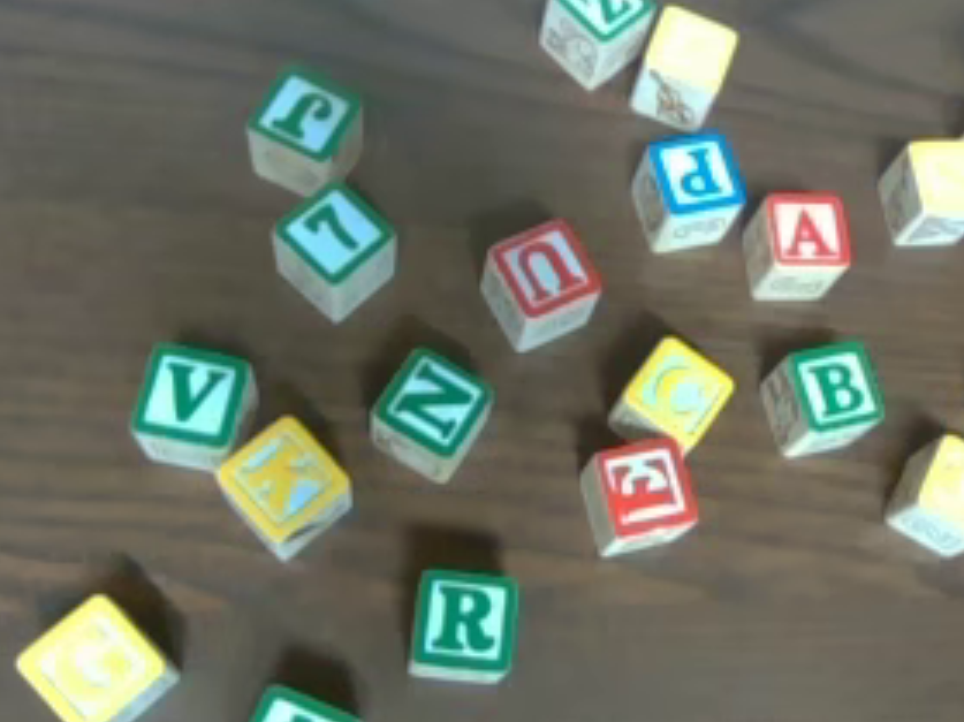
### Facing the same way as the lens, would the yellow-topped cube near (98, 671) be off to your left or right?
left

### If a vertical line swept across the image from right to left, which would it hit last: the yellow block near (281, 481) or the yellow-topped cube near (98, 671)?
the yellow-topped cube

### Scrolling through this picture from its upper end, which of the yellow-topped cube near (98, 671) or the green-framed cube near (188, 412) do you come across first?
the green-framed cube

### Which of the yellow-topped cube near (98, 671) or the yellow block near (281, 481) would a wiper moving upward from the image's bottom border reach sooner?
the yellow-topped cube

